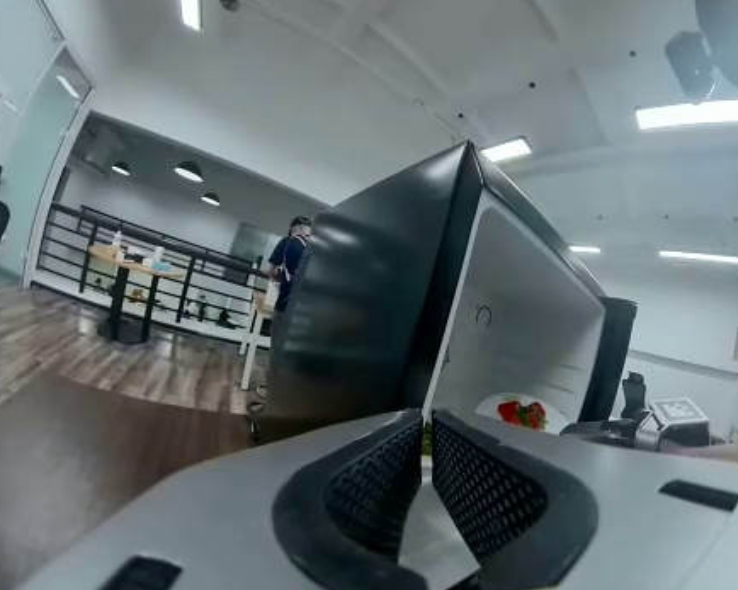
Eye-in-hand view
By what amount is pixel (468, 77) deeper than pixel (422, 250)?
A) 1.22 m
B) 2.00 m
B)
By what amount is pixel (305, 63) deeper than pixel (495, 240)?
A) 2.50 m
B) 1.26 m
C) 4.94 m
A)
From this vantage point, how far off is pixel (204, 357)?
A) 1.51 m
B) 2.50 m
B)
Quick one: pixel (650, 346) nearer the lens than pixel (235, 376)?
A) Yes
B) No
B)
